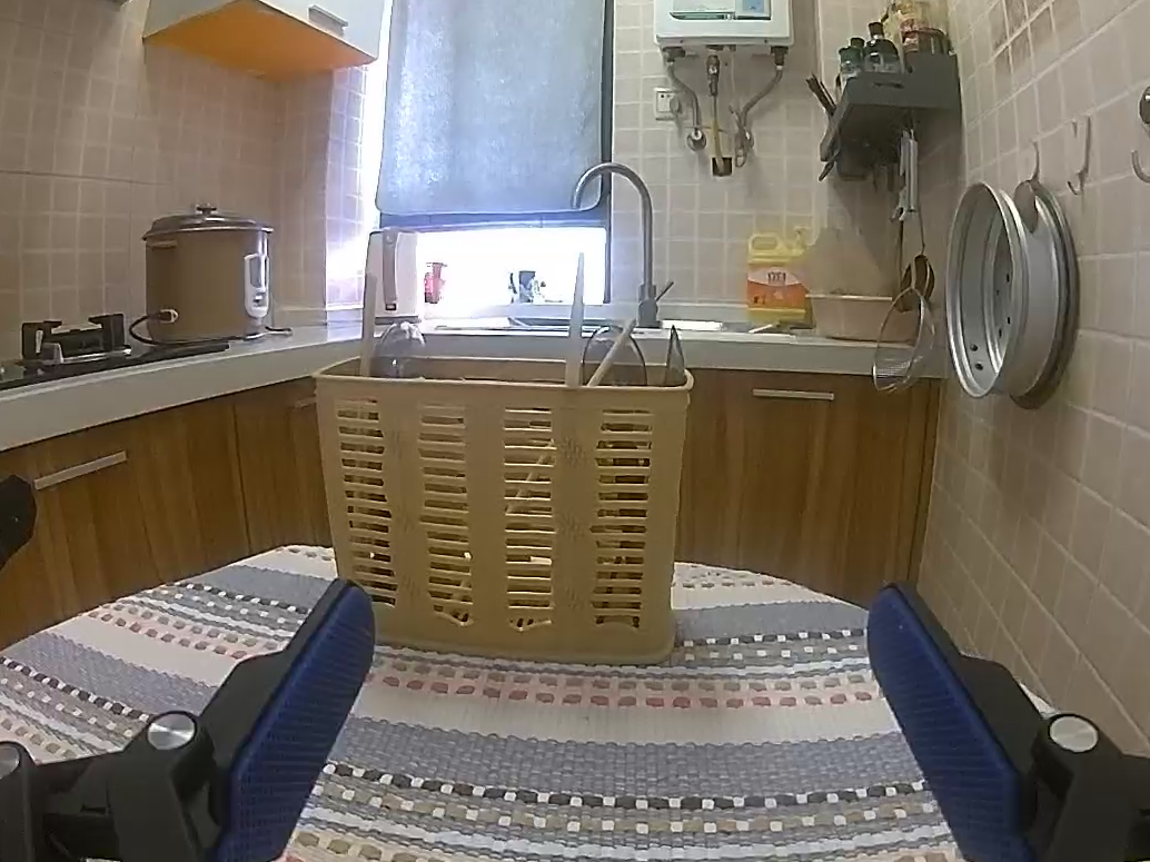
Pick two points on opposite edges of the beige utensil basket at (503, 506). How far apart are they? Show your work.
Actual span ≈ 15.9 cm
Edges: (484, 652), (505, 360)
Span in pixels = √((505 - 484)² + (652 - 360)²) = 293 px
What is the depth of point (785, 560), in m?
1.228
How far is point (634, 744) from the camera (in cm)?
27.6
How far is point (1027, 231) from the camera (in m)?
0.612
